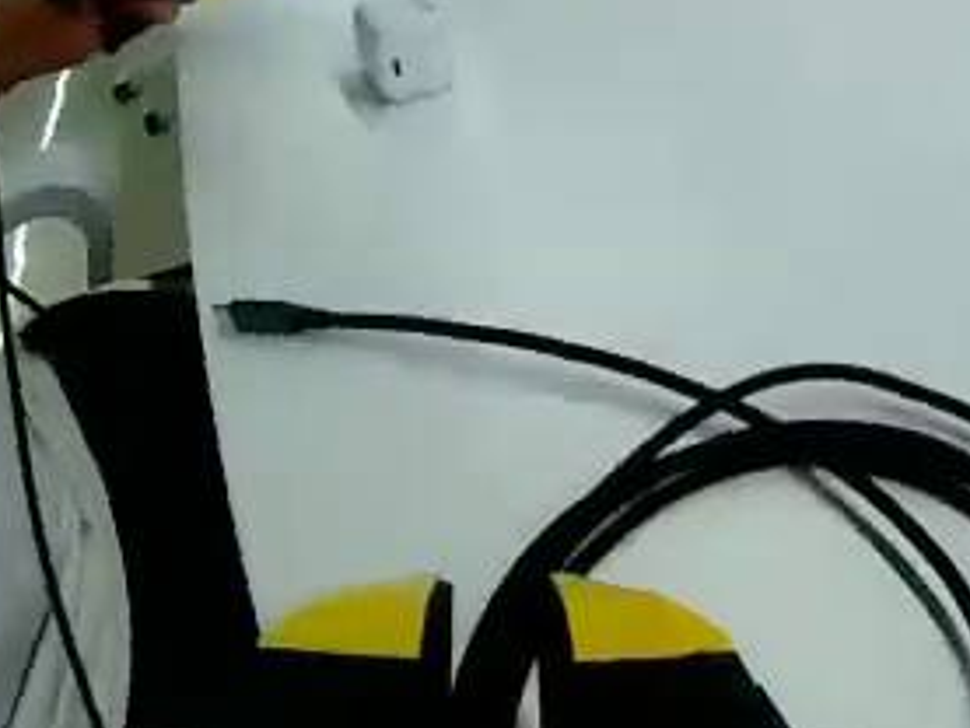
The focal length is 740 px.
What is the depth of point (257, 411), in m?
0.194
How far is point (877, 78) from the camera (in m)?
0.326
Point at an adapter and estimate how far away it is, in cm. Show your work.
Position in the image: (400, 43)
Edges: (359, 54), (445, 40)
Apparent size = √((445 − 359)² + (54 − 40)²) = 87 px
Real size ≈ 3.9 cm
Distance from the camera = focal length × real size ÷ apparent size = 740 × 3.9 ÷ 87 = 33.2 cm
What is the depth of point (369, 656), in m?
0.087
